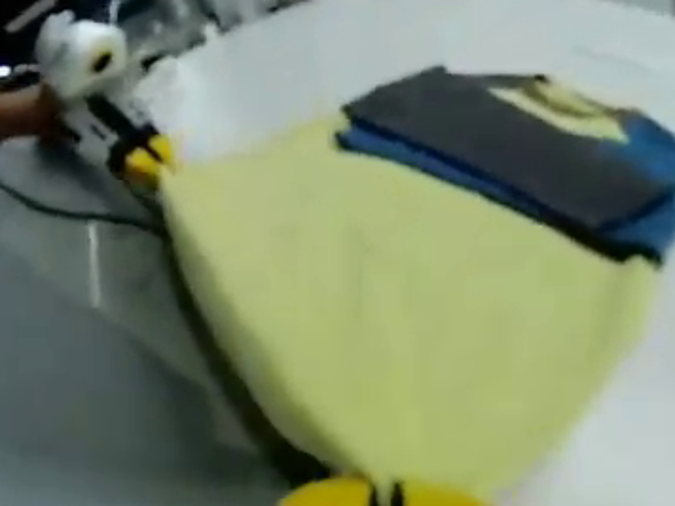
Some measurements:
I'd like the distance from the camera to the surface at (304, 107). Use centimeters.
47.5 centimeters.

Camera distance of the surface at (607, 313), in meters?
It's about 0.155 meters away.

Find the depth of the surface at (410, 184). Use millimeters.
Its depth is about 264 millimeters.

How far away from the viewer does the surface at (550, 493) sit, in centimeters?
12.3 centimeters from the camera.

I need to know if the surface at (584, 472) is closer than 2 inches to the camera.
No

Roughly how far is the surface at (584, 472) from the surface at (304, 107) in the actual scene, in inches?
About 18.4 inches, straight-line.

